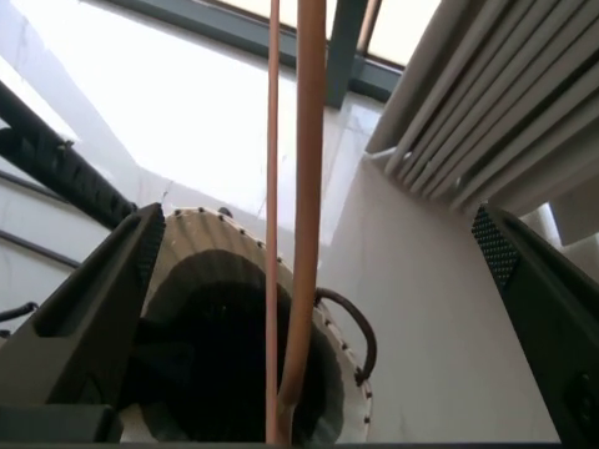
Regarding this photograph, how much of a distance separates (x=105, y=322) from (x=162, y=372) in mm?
558

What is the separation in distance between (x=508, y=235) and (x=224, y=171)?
0.920 meters

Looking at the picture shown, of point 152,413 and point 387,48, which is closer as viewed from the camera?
point 152,413

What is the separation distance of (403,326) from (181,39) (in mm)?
1011

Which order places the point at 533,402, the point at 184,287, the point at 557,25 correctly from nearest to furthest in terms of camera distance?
the point at 557,25
the point at 184,287
the point at 533,402

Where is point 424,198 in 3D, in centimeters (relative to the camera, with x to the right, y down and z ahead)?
(36.3, -7.4, 118.0)

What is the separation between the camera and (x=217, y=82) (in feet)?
3.560

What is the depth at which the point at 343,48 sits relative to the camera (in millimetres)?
932

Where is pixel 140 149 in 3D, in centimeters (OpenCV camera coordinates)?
(-42.1, -20.0, 104.9)

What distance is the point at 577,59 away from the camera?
0.594 metres

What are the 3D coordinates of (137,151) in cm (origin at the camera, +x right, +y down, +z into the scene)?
(-42.7, -19.3, 104.8)

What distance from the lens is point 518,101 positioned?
694mm

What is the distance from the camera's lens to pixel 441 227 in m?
1.179

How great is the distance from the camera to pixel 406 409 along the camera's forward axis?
43.45 inches

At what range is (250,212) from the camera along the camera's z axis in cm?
102.7

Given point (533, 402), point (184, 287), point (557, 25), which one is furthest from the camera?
point (533, 402)

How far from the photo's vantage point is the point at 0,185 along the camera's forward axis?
3.364 ft

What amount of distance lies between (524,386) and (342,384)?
669 mm

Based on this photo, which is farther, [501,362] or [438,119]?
[501,362]

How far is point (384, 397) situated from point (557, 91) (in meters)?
0.842

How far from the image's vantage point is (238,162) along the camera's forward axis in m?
1.050

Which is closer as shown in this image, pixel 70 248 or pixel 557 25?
pixel 557 25

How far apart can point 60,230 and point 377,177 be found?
0.869 meters
